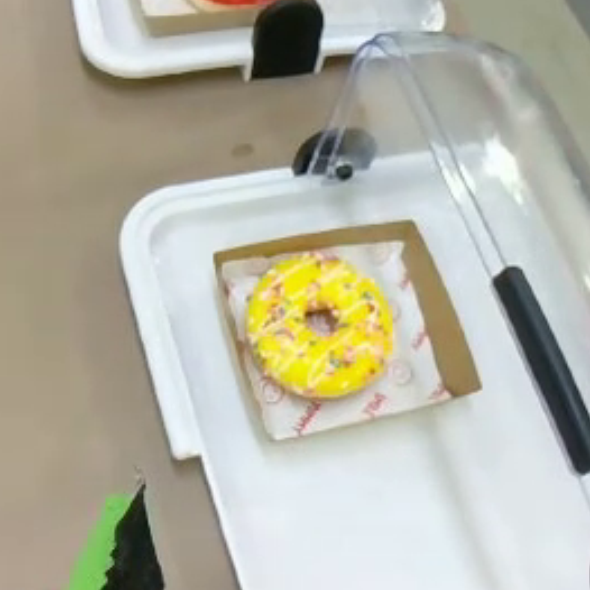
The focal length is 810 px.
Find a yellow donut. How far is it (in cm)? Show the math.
Position in the image: (319, 319)
Edges: (247, 326), (391, 326)
Size in pixels = 391 - 247 = 144 px
Physical size ≈ 9.0 cm
Distance from the camera = focal length · physical size / size in pixels = 810 · 9.0 / 144 = 50.6 cm
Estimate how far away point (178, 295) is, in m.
0.509
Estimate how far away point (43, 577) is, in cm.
42.0
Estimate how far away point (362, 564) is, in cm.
46.4
